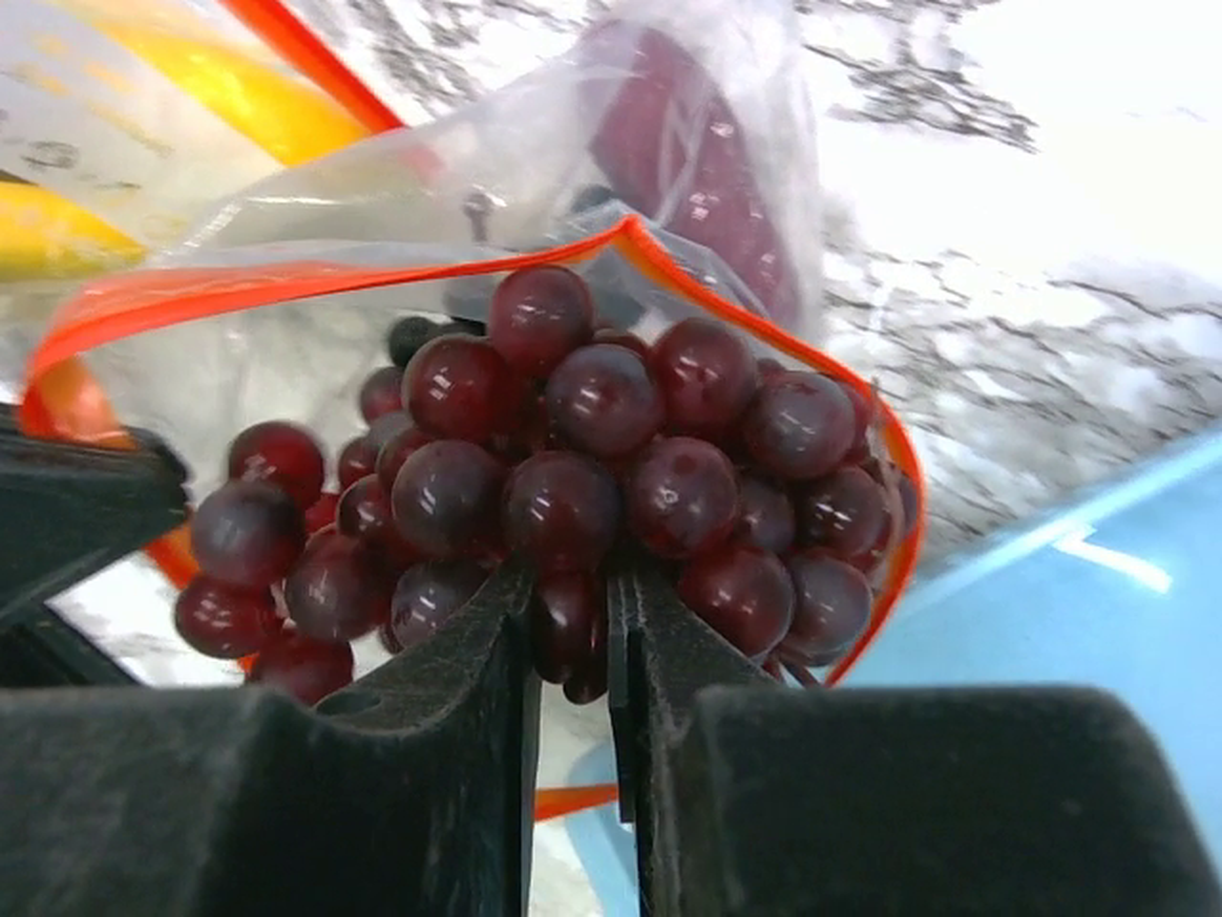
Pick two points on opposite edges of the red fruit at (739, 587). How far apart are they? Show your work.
True size ≈ 1.8 cm
Edge pixels: (702, 556), (787, 629)
Apparent size = √((787 - 702)² + (629 - 556)²) = 112 px
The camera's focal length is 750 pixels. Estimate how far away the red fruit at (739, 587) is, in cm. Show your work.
Distance = focal length · true size / apparent size = 750 · 1.8 / 112 = 12.1 cm
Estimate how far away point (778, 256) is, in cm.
27.2
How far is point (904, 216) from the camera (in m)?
0.27
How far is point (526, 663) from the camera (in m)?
0.10
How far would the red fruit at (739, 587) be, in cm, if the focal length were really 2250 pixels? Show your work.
Distance = focal length · true size / apparent size = 2250 · 1.8 / 112 = 36.2 cm
